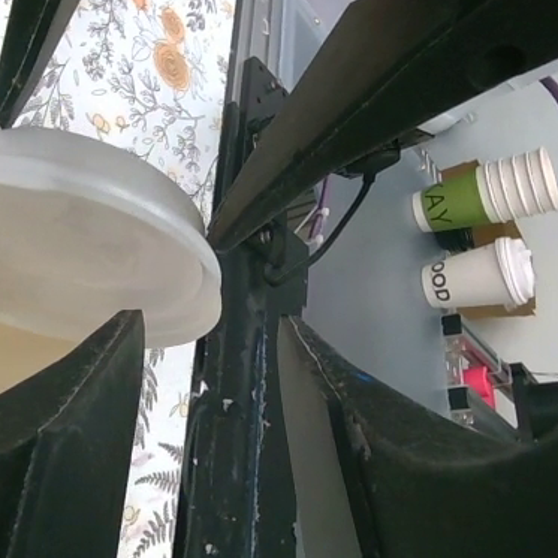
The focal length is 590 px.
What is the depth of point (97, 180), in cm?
11.8
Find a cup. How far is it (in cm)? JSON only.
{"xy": [485, 276], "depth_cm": 75.4}
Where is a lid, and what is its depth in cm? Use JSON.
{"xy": [45, 231], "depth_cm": 14.1}
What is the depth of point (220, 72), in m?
0.508
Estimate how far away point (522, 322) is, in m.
2.213
